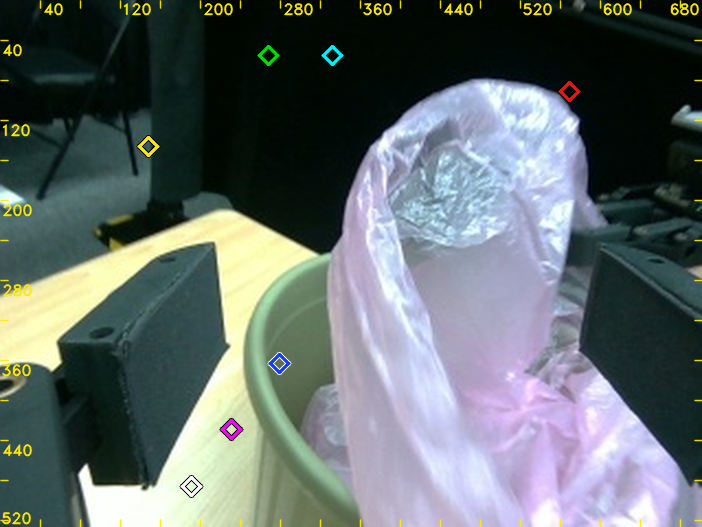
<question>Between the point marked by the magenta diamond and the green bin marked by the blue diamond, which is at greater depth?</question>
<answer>the point marked by the magenta diamond</answer>
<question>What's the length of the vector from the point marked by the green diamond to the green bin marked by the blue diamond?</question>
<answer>1252 millimetres</answer>
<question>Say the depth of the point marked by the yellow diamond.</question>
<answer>2298 millimetres</answer>
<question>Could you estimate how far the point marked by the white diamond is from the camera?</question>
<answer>367 millimetres</answer>
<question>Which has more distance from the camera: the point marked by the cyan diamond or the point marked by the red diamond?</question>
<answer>the point marked by the cyan diamond</answer>
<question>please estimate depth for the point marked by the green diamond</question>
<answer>1345 millimetres</answer>
